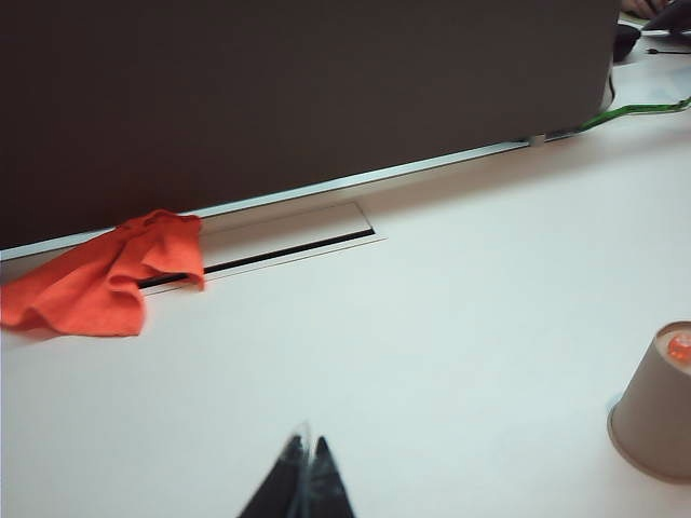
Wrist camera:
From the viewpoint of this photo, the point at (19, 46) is 49.9 centimeters away.
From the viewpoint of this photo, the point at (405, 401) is 40.5 centimeters away.
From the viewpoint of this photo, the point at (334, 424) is 39.4 centimeters away.
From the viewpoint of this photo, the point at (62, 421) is 42.2 centimeters away.
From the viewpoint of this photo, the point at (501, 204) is 63.9 centimeters away.
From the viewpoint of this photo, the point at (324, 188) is 72.0 centimeters away.
